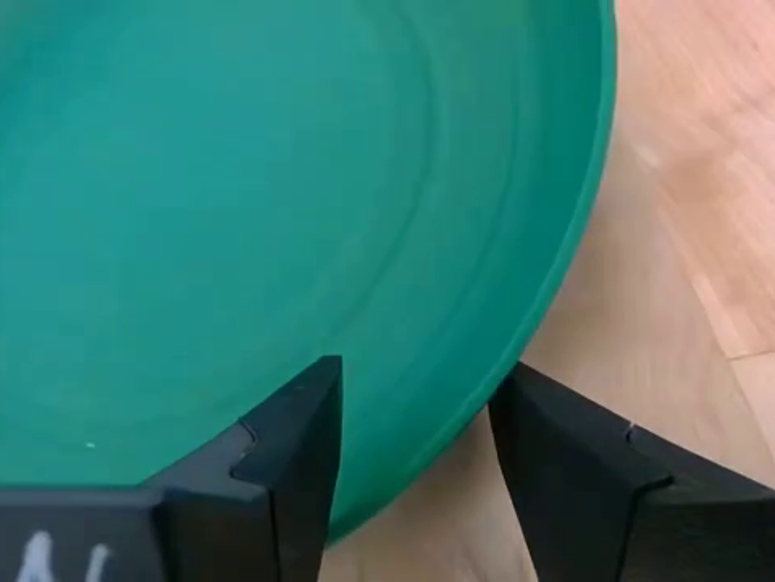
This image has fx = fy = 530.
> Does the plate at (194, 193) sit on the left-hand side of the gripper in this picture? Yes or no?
yes
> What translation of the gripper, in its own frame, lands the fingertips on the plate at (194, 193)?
left by 2.5 inches, up by 1.2 inches, forward by 2.4 inches
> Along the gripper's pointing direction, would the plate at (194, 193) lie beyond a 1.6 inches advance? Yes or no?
yes
